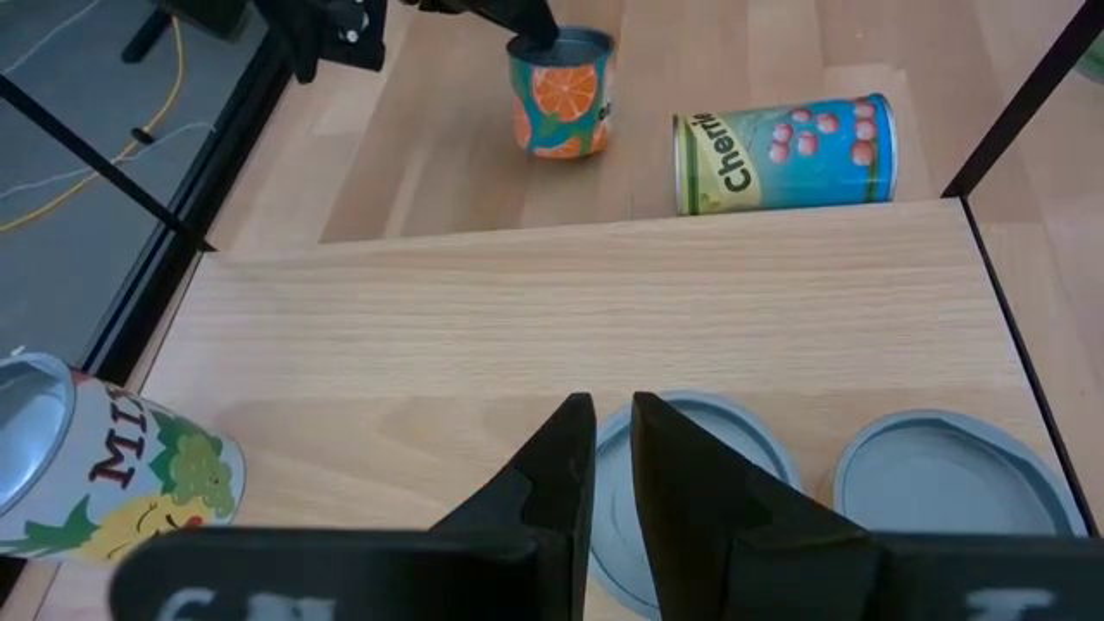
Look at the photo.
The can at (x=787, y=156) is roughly five centimetres across.
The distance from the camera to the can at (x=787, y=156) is twenty-six centimetres.
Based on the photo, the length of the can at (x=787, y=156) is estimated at ten centimetres.
